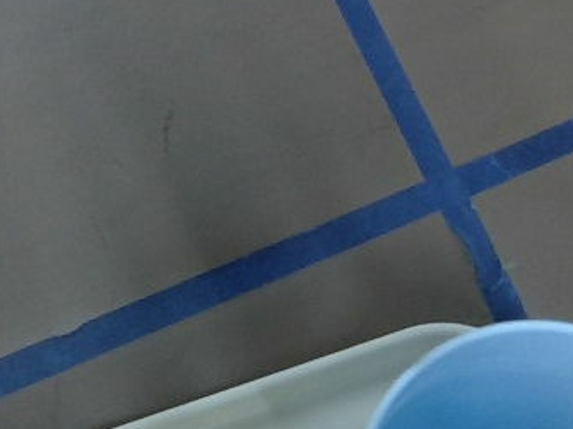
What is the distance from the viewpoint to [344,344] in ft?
0.752

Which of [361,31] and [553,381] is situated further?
[361,31]

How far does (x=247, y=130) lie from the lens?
24.0cm

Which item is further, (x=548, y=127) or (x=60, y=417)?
(x=548, y=127)

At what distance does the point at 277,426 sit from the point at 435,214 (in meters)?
0.079

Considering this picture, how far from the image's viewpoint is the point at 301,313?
230 millimetres

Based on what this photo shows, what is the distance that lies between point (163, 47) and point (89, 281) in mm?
74

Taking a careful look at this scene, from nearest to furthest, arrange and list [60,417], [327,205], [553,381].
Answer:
[553,381] → [60,417] → [327,205]

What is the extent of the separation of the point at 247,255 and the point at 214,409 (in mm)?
45

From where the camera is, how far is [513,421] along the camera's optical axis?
0.192 meters

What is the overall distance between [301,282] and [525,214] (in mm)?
73

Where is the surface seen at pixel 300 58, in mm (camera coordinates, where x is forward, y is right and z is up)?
(247, 4, 48)

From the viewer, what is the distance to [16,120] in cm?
23.2

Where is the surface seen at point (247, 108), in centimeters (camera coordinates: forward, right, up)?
(24.1, -1.2, 3.2)

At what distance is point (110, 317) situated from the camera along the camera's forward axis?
0.731 ft

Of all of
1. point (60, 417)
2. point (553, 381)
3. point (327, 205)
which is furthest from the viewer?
point (327, 205)

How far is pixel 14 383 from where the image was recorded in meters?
0.216

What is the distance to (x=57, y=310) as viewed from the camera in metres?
0.222

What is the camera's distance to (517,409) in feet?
0.619

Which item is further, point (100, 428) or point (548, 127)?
point (548, 127)

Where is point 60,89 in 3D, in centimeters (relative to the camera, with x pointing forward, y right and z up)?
(23.6, -6.7, 3.7)

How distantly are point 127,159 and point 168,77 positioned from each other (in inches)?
1.12

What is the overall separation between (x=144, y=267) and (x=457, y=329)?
9.1cm
